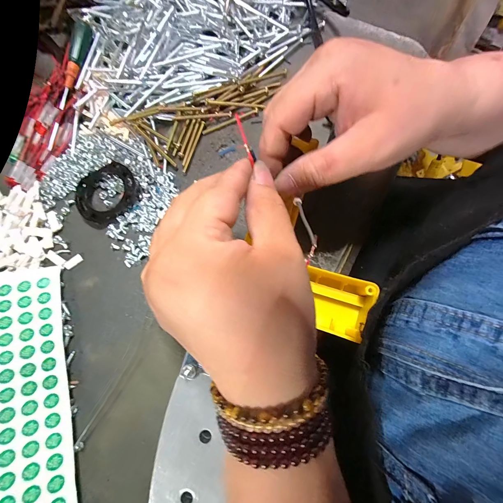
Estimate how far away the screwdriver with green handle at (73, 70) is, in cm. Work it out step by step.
Opposite edges: (81, 20), (63, 109)
Physical size ≈ 9.3 cm
Size in the image = √((81 − 63)² + (109 − 20)²) = 91 px
Focal length ≈ 260 px
Depth = focal length × physical size ÷ size in the image = 260 × 9.3 ÷ 91 = 26.6 cm
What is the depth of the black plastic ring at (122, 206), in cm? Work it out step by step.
Opposite edges: (80, 214), (132, 173)
Physical size ≈ 6.1 cm
Size in the image = √((132 − 80)² + (214 − 173)²) = 66 px
Depth = focal length × physical size ÷ size in the image = 260 × 6.1 ÷ 66 = 24.0 cm
